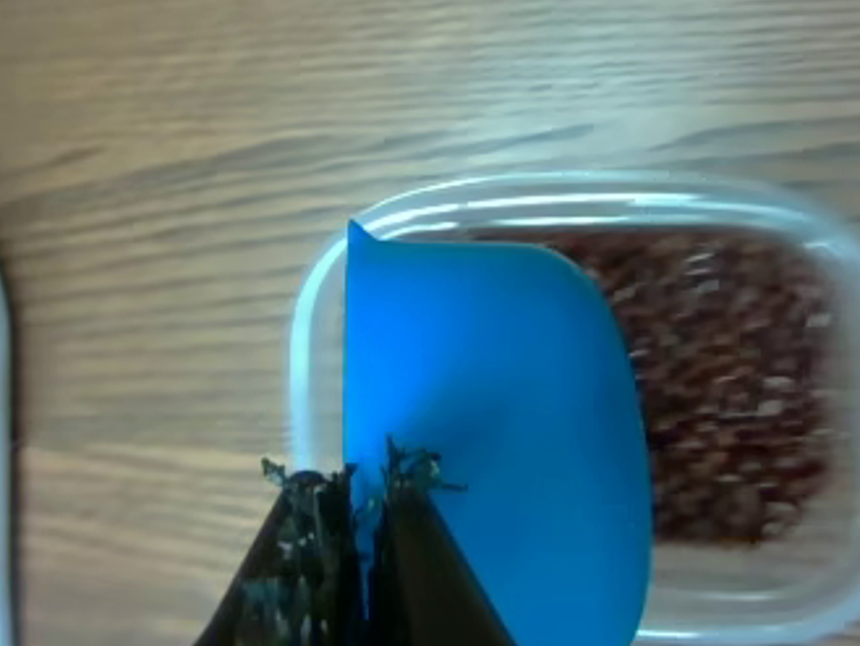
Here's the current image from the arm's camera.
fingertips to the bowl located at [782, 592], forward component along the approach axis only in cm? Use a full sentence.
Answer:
Measured along the approach axis, the fingertips are short of the bowl located at [782, 592] by 8.4 cm.
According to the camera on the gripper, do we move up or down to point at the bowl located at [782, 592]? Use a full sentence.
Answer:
In the wrist camera frame, the gripper points at the bowl located at [782, 592] by going down.
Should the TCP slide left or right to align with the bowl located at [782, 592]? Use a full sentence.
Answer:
Relative to my fingers, the bowl located at [782, 592] is on my right.
